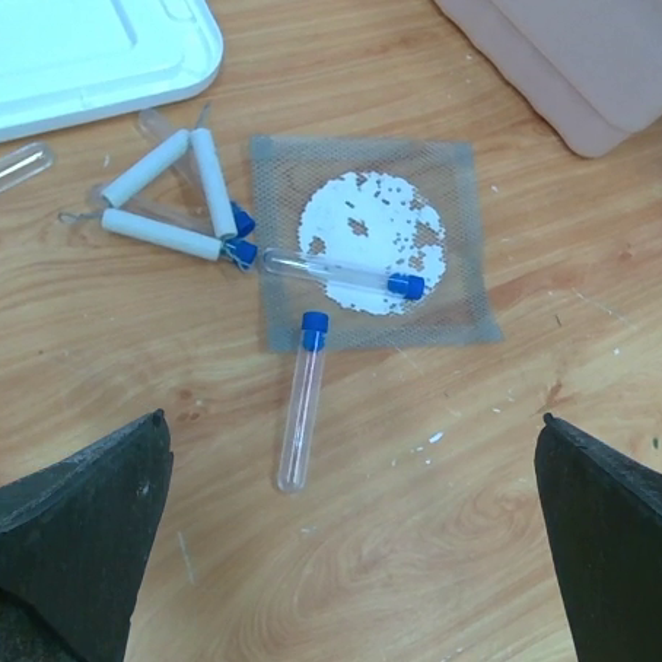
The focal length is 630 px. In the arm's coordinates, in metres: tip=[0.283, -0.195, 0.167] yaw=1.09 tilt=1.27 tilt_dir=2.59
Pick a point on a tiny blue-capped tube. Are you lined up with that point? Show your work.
Tiny blue-capped tube: pixel (308, 378)
Where the gripper would land if lowered straight down: (272, 511)
Error right in the image ≈ 0.011 m
Error up in the image ≈ 0.060 m
Image right, in the arm's axes = (cos(yaw), sin(yaw)) = (cos(1.09), sin(1.09)) = (0.462, 0.887)
Image up, in the arm's axes = (-sin(yaw), cos(yaw)) = (-0.887, 0.462)
Move = error right × image right + error up × image up = 0.011 × (0.462, 0.887) + 0.060 × (-0.887, 0.462) = (-0.048, 0.037) m
New position = tip + move = (0.283, -0.195) + (-0.048, 0.037) = (0.235, -0.158) m
Length of the move = √((-0.048)² + 0.037²) = 0.061 m
Lined up (within 0.02 m)? 0.061 ≥ 0.02, so no
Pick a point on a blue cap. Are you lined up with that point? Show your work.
Blue cap: pixel (406, 285)
Where the gripper would land if lowered straight down: (272, 511)
Error right in the image ≈ 0.061 m
Error up in the image ≈ 0.115 m
Image right, in the arm's axes = (cos(yaw), sin(yaw)) = (cos(1.09), sin(1.09)) = (0.462, 0.887)
Image up, in the arm's axes = (-sin(yaw), cos(yaw)) = (-0.887, 0.462)
Move = error right × image right + error up × image up = 0.061 × (0.462, 0.887) + 0.115 × (-0.887, 0.462) = (-0.074, 0.107) m
New position = tip + move = (0.283, -0.195) + (-0.074, 0.107) = (0.209, -0.088) m
Length of the move = √((-0.074)² + 0.107²) = 0.130 m
Lined up (within 0.02 m)? 0.130 ≥ 0.02, so no
